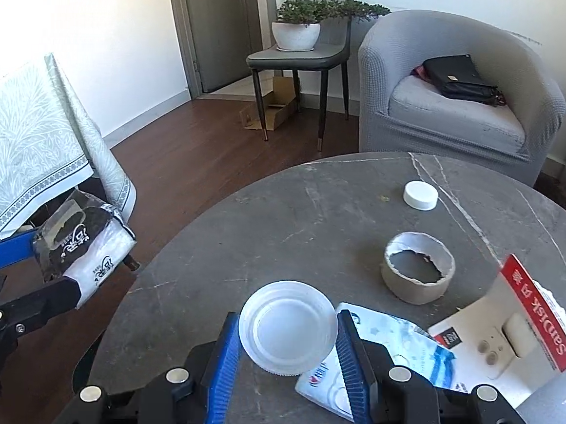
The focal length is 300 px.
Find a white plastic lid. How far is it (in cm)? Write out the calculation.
Location: (287, 319)
Endpoints: (288, 280), (288, 375)
Span in pixels = 375 - 280 = 95 px
Physical span ≈ 3.9 cm
Depth = focal length * physical span / span in pixels = 300 * 3.9 / 95 = 12.3 cm
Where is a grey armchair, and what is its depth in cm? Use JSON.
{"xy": [403, 113], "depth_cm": 85.0}
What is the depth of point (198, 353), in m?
0.090
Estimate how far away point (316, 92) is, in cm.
160.7
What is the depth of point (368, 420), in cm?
6.7
